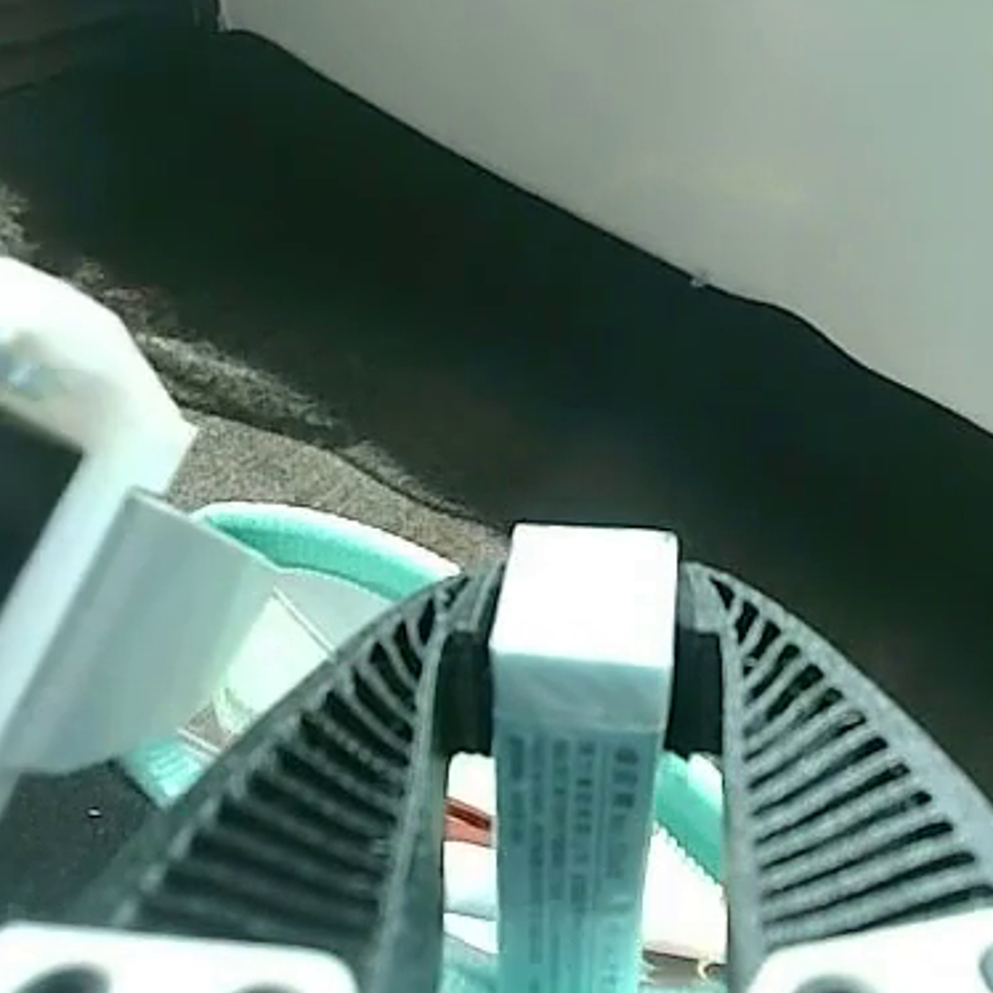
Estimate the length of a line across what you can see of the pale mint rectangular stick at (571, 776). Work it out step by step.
Physical size ≈ 1.7 cm
Edges: (494, 773), (653, 780)
Apparent size = √((653 - 494)² + (780 - 773)²) = 159 px
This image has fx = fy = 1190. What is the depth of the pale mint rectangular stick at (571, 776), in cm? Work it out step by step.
Depth = focal length × physical size / apparent size = 1190 × 1.7 / 159 = 12.7 cm
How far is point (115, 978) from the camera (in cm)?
7.1
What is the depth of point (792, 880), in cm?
8.7
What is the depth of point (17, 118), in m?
0.589
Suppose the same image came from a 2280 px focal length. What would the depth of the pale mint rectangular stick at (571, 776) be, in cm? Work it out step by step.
Depth = focal length × physical size / apparent size = 2280 × 1.7 / 159 = 24.4 cm
